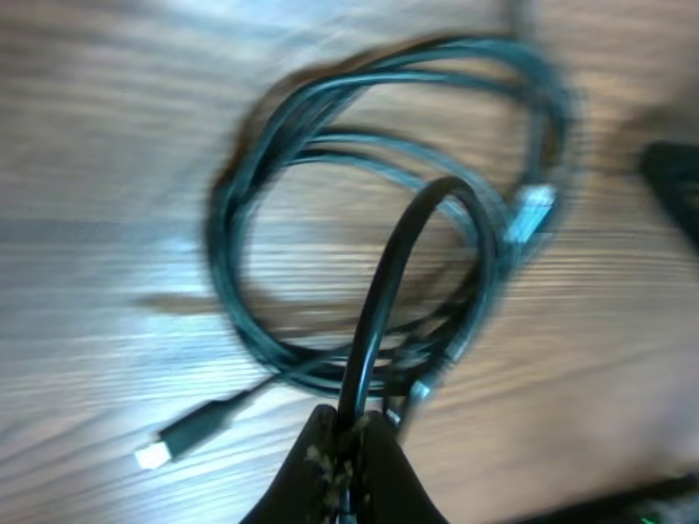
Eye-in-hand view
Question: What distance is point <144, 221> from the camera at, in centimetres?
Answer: It's 16.6 cm away.

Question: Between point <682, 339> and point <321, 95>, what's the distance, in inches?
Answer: They're about 13.3 in apart.

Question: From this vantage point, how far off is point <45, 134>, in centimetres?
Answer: Depth: 14.1 cm.

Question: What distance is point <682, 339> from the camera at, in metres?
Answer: Approximately 0.347 m.

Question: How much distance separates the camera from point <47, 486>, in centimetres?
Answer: 21.6 cm.

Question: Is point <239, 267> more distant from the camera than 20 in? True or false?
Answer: False.

